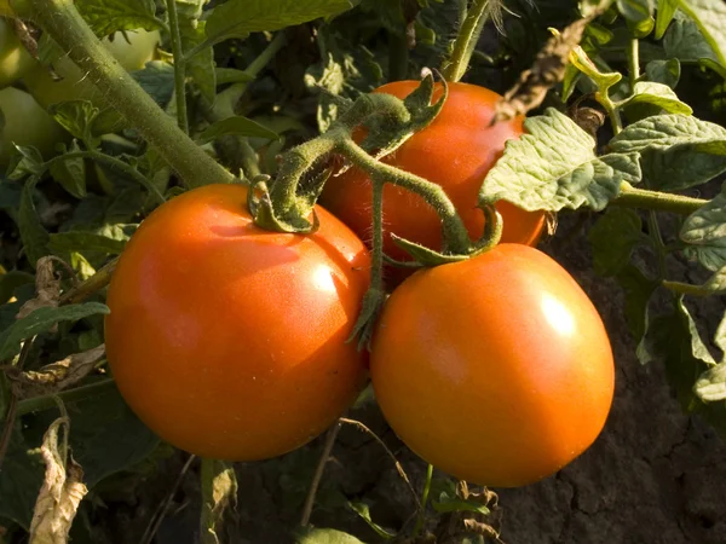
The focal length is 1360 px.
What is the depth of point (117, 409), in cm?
45.9
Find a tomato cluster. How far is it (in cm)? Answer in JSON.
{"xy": [301, 304], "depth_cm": 36.2}
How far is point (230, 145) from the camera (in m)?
0.49
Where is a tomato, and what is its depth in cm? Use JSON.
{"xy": [236, 325], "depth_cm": 35.8}
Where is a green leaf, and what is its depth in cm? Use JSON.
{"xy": [557, 168], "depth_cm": 37.7}
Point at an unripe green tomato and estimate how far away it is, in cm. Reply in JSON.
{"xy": [75, 75], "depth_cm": 50.0}
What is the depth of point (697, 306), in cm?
54.5
